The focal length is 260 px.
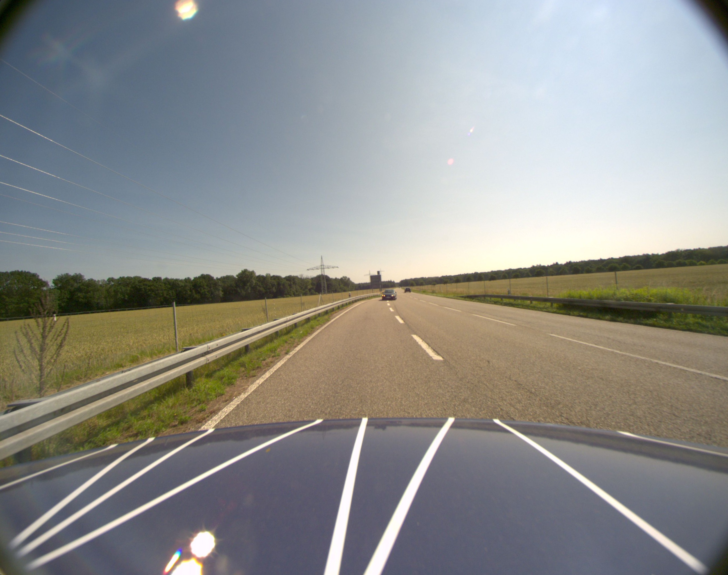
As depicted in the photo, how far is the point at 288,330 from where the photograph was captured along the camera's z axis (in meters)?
8.39

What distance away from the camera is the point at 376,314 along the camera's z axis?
16293 millimetres

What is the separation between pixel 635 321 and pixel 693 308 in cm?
190

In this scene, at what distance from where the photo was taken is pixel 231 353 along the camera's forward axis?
16.1 ft

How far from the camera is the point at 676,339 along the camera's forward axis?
24.7 ft

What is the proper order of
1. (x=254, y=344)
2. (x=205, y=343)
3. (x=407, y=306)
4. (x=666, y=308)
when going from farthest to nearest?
(x=407, y=306), (x=205, y=343), (x=666, y=308), (x=254, y=344)

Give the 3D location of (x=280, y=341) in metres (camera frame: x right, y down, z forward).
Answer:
(-2.73, 1.64, 8.18)

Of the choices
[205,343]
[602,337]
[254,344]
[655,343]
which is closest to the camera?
[254,344]

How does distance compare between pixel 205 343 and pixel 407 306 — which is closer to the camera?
pixel 205 343

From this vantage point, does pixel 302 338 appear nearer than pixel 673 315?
Yes

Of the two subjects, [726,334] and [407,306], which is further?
[407,306]

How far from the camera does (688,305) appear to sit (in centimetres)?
909

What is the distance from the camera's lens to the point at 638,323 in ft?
31.8

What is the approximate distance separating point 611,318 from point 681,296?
7.76ft

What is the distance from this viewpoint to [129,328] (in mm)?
24864

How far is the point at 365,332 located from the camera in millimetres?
9840

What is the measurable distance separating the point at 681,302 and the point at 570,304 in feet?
12.4

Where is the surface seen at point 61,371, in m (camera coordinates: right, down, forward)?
(-11.25, 2.99, 9.45)

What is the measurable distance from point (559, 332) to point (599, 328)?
197 centimetres

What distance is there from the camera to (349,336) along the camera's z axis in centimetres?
924

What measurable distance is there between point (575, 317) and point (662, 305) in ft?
9.39

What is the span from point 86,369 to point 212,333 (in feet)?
20.4

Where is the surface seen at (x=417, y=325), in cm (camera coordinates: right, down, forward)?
(228, 154, 1123)
